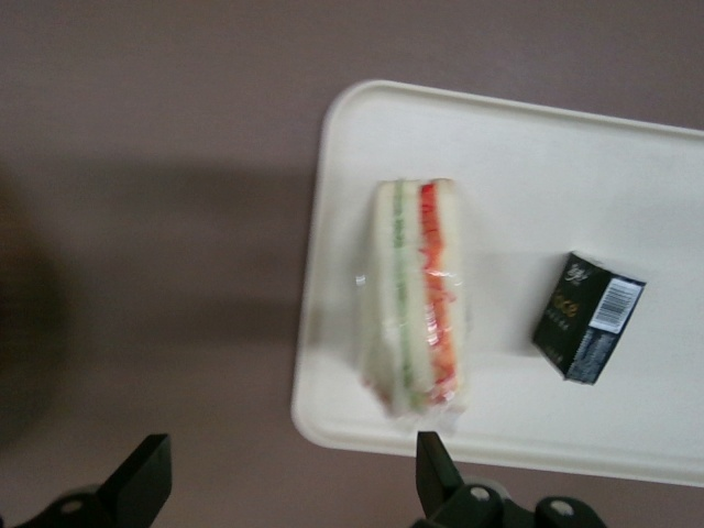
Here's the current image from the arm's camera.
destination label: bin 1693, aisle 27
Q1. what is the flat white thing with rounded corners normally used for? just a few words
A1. carrying or serving food

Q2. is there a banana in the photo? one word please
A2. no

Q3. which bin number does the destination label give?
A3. the label gives bin 1693.

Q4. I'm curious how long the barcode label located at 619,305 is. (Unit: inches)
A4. 1.3

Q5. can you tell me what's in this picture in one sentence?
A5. a wrapped sandwich and a small dark box with a barcode sit on a white tray on a brownish surface, with black gripper fingers at the bottom edge.

